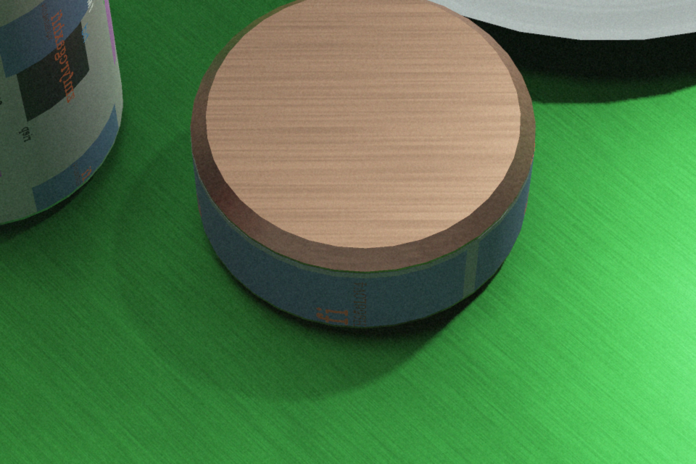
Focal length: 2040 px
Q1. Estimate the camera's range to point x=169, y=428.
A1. Roughly 49.1 cm.

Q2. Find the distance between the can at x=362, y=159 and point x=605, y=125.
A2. Roughly 8.1 cm.

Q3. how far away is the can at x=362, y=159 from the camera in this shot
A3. Roughly 49.1 cm.

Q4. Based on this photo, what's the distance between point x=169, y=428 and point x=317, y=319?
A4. Roughly 4.5 cm.

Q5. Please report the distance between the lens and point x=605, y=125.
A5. Roughly 53.9 cm.

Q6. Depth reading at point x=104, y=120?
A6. Roughly 51.8 cm.

